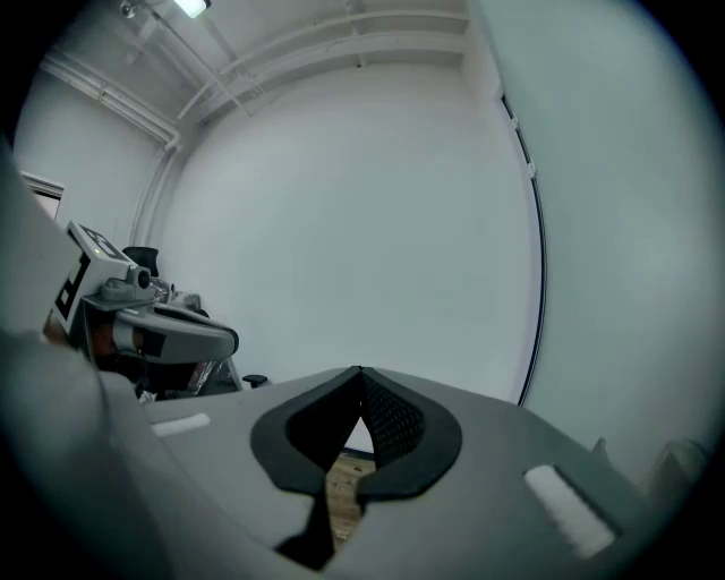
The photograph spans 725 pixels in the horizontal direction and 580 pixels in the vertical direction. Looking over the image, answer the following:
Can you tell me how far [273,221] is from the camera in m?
0.91

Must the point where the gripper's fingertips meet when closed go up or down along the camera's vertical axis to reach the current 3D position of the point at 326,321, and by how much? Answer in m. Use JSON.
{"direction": "down", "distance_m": 0.110}

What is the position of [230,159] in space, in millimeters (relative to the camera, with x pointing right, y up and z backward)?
(-1180, 1139, -1060)

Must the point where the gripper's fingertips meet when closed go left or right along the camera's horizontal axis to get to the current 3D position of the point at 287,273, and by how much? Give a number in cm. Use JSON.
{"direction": "left", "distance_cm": 40.6}

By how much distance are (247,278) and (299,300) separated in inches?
16.14

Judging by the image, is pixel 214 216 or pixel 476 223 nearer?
pixel 476 223

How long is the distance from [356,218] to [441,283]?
1.657ft

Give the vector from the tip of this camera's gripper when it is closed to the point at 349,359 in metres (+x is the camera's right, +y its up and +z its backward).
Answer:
(-0.063, -0.293, -0.678)

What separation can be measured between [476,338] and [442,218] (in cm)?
55.0

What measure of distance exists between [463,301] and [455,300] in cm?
3.5

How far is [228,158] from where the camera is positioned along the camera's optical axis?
107.1cm

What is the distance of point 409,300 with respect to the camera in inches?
28.80

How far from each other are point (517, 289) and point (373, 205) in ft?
2.49

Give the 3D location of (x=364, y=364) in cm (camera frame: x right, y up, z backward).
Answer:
(0.1, -35.6, -75.6)

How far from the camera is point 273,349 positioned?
872mm

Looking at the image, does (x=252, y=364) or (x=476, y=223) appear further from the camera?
(x=252, y=364)

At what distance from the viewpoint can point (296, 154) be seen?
2.985 ft

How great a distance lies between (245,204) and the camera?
0.97m

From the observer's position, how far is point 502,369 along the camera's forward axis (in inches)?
22.53

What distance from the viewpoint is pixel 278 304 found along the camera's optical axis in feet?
2.87

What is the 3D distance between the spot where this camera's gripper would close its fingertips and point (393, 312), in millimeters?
657

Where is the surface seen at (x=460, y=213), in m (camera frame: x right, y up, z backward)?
(0.439, 0.339, -0.682)

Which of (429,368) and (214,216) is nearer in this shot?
(429,368)

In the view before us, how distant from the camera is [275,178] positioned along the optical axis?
927 millimetres

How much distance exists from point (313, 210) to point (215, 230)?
871 mm
